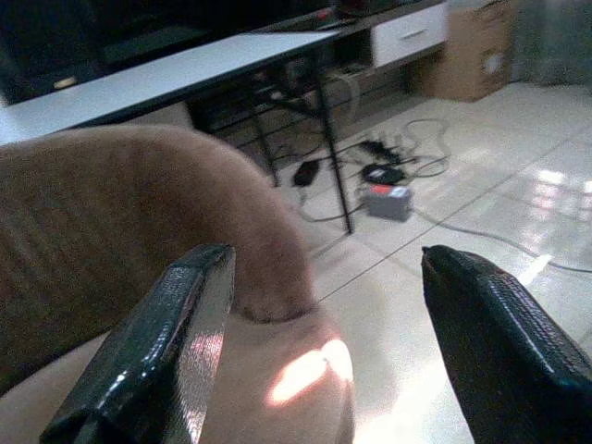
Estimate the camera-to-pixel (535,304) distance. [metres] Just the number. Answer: 0.069
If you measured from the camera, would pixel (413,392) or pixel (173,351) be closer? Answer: pixel (173,351)
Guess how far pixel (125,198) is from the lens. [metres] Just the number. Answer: 0.670
